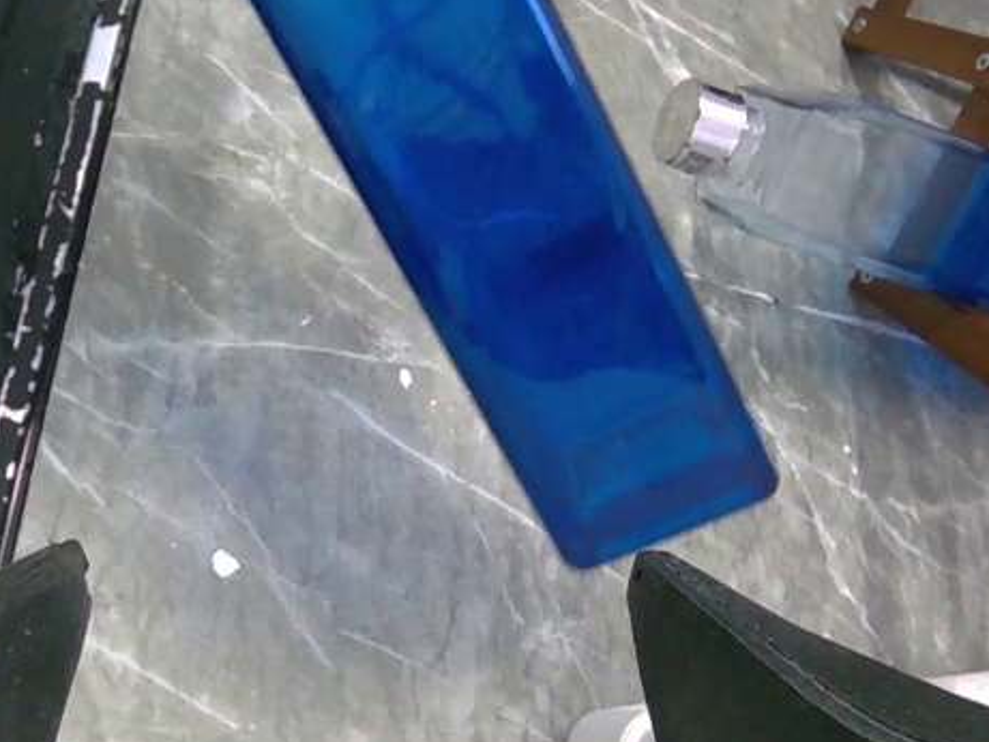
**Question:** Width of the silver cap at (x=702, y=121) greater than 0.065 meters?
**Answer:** no

